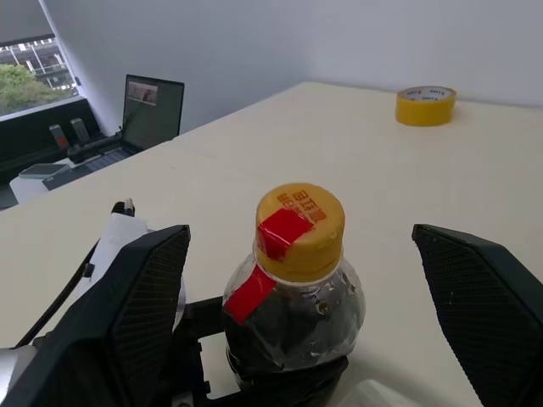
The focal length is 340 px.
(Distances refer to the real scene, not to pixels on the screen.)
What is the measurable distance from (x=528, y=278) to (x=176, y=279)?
0.08m

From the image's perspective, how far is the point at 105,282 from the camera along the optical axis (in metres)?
0.07

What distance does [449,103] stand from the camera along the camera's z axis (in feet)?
1.81

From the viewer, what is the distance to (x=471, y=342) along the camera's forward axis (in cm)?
7.6

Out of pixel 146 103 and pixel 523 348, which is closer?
pixel 523 348

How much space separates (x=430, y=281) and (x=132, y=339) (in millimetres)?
80

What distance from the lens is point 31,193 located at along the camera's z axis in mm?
847

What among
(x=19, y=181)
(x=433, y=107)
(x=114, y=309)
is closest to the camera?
(x=114, y=309)

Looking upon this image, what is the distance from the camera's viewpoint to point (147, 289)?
72 millimetres

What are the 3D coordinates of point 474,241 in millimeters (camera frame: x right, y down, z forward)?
(51, 10, 81)

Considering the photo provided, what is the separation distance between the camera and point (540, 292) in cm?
6.5

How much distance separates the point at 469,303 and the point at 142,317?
72 millimetres

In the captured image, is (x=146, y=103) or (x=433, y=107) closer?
(x=433, y=107)

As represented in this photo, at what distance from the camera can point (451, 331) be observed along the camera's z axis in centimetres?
8.4

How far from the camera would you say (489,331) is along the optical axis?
7.0 centimetres

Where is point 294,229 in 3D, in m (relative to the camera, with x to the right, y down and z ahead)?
(0.009, 0.008, 0.103)

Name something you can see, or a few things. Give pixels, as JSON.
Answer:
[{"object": "bottle", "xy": [293, 296]}]

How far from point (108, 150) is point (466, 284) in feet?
3.31
